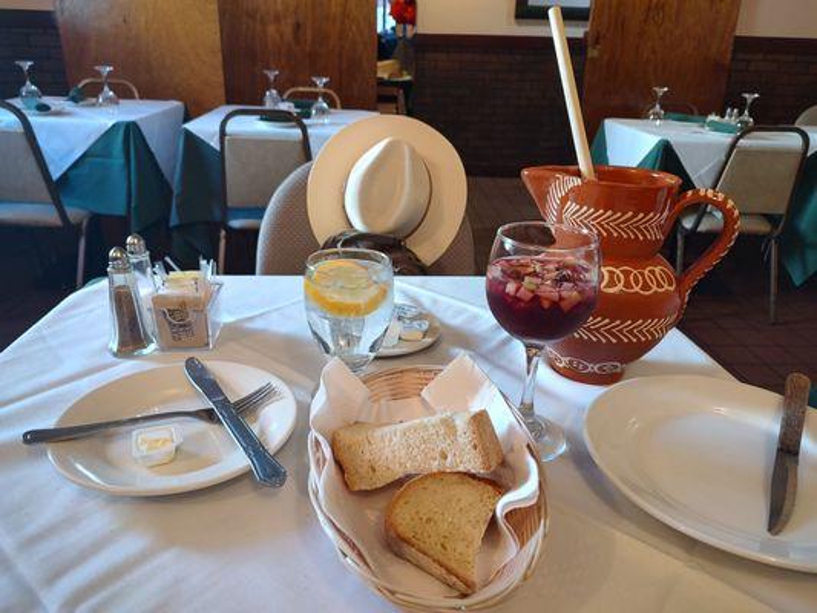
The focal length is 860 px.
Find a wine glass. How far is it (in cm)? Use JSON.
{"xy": [541, 301], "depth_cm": 61.4}
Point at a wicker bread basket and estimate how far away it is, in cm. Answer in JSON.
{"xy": [517, 517], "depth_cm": 52.1}
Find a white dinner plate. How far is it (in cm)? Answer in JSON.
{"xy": [198, 437], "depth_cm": 62.0}
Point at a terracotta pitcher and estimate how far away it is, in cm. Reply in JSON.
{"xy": [626, 259], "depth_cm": 69.5}
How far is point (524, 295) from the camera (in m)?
0.617
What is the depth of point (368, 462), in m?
0.553
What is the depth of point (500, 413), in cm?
57.8
